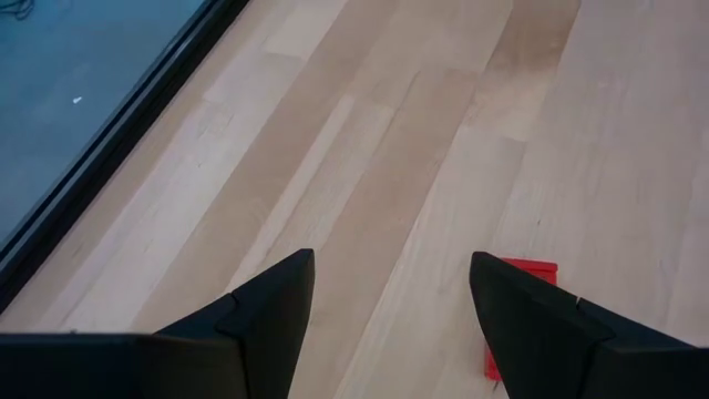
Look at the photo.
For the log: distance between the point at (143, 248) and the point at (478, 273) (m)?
0.246 meters
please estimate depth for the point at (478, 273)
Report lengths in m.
0.100 meters
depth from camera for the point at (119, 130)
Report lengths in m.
0.289 meters
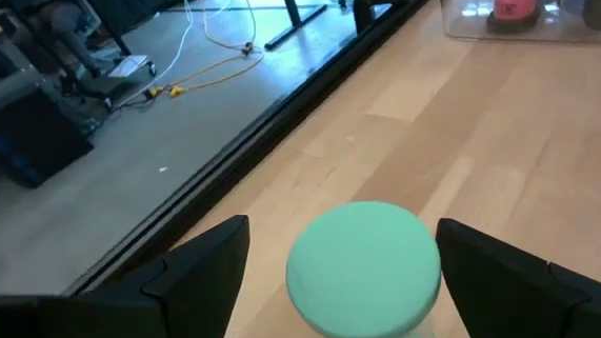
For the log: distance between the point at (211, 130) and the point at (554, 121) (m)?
2.017 meters
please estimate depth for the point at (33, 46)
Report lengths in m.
2.677 meters
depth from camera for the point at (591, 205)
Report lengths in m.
0.185 meters
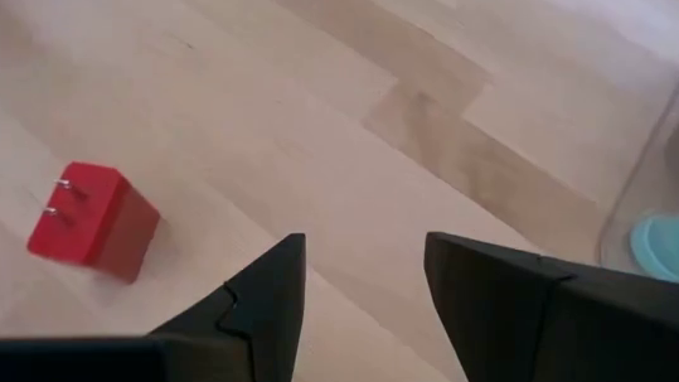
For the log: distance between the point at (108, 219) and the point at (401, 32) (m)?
0.234 meters
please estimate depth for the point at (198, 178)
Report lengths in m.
0.252 meters
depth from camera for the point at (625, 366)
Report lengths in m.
0.045 meters
